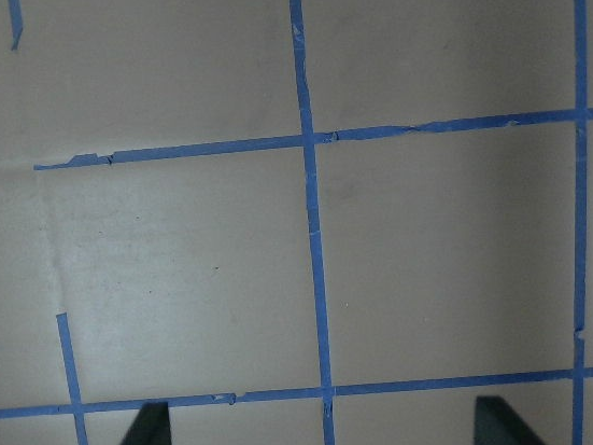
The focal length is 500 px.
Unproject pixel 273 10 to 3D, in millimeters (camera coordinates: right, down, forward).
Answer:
(-20, -184, 437)

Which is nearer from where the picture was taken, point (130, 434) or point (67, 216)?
point (130, 434)

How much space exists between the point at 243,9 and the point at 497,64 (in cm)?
22.6

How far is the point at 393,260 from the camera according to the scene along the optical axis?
0.47 metres

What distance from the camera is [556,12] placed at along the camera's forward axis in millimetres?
437

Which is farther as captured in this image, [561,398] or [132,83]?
[561,398]

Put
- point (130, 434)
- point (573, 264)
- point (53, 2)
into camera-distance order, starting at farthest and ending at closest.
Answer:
point (573, 264), point (53, 2), point (130, 434)

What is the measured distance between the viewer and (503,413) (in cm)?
13.2

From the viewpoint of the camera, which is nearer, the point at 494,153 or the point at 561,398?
the point at 494,153

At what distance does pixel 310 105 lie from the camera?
0.45 meters

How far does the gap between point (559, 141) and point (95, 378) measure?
19.22 inches

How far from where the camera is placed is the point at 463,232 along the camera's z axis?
46.5 cm

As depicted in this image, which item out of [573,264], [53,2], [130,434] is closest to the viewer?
[130,434]

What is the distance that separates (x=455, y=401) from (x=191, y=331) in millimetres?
266

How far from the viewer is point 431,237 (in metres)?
0.47

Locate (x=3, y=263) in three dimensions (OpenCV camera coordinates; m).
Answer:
(-0.279, 0.039, 0.469)

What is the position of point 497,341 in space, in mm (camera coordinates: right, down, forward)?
(191, 113, 480)

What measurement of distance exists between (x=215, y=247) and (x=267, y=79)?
16.0 cm

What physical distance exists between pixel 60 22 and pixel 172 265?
0.24 m

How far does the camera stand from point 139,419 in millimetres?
133

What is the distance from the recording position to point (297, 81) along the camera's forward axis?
445 millimetres

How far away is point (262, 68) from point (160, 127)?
105 mm

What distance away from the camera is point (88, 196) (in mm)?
460
